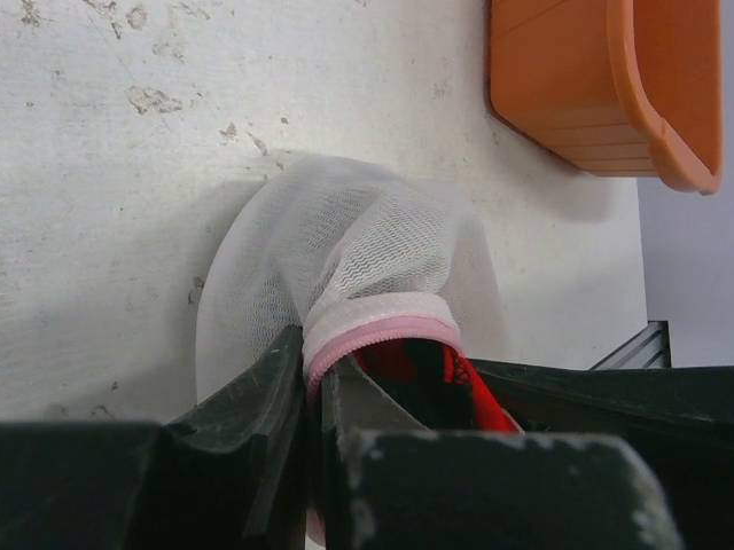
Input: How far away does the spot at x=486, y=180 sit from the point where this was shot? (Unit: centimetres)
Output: Approx. 37.8 centimetres.
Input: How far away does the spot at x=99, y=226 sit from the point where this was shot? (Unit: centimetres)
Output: Approx. 17.4 centimetres.
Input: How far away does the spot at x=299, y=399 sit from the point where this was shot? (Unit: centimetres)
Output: Approx. 10.2 centimetres.
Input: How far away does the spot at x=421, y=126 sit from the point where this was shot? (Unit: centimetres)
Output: Approx. 32.1 centimetres.
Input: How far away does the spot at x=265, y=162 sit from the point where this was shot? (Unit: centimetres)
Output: Approx. 23.0 centimetres.
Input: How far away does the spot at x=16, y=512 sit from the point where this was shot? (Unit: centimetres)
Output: Approx. 2.8 centimetres.
